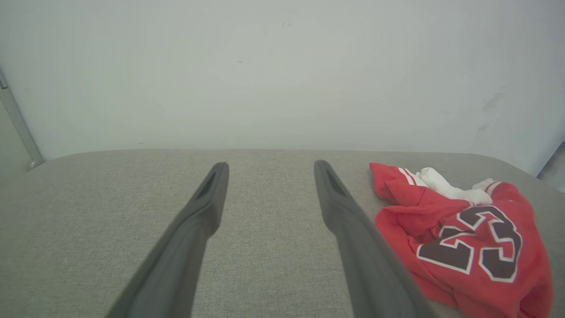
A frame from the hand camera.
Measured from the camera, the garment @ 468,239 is 0.19 meters away.
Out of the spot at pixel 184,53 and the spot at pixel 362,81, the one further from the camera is the spot at pixel 362,81.
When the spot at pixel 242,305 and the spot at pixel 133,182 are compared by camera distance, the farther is the spot at pixel 133,182.
